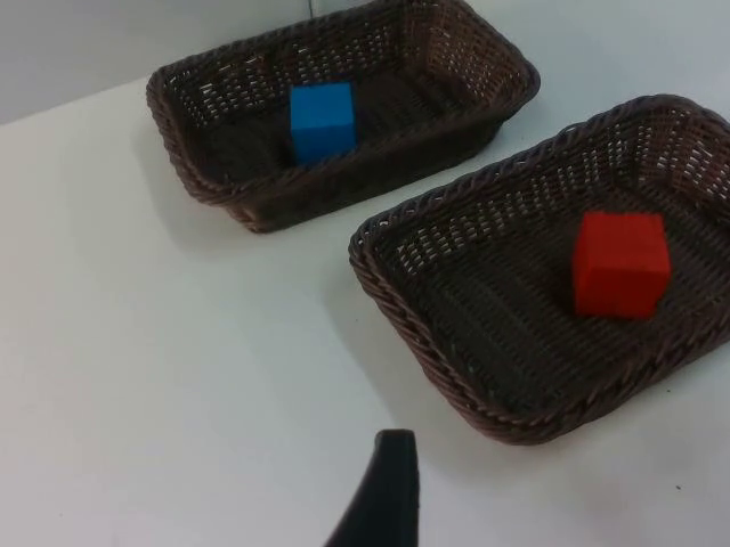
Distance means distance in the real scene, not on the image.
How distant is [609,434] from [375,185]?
0.857 ft

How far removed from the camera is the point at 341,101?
1.822ft

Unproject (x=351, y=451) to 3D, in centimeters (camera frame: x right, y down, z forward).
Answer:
(-1.1, 10.3, 43.5)

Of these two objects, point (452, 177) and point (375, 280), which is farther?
point (452, 177)

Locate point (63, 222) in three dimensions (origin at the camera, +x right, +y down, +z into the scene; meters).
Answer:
(-0.256, -0.053, 0.590)

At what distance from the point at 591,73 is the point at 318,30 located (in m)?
0.261

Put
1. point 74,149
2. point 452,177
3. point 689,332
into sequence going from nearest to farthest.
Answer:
1. point 689,332
2. point 452,177
3. point 74,149

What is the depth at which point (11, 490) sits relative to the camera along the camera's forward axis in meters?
0.435

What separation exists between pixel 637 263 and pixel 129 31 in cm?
52.6

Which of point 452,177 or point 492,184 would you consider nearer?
point 492,184

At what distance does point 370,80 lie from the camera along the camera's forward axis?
663mm

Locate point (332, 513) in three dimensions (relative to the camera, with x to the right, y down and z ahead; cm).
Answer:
(-2.2, 13.3, 41.1)

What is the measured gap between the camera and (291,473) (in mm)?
428

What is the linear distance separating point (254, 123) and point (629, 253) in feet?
1.155

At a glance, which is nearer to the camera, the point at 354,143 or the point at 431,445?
the point at 431,445

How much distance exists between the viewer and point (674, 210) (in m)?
0.530

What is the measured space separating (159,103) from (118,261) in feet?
0.435

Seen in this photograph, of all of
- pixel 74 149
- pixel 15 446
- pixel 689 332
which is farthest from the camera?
pixel 74 149

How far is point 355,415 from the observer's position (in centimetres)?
45.1

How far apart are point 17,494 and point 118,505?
2.59 inches

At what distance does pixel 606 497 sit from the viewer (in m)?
0.405

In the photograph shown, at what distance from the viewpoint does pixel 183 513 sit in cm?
41.8

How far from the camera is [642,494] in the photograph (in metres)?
0.405
